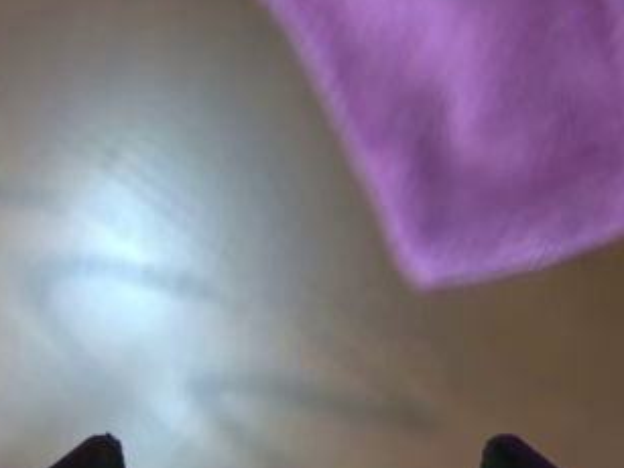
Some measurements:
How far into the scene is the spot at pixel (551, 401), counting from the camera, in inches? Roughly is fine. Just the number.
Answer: 11
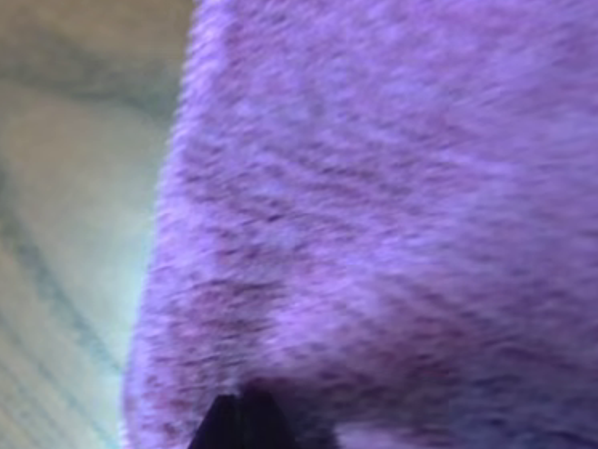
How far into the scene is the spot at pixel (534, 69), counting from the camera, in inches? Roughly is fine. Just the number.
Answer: 3
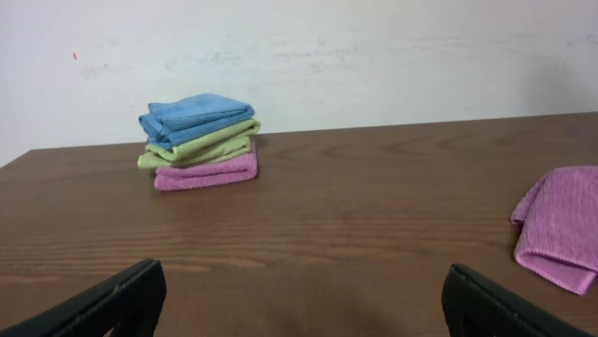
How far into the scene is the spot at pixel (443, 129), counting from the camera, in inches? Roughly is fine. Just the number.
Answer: 24
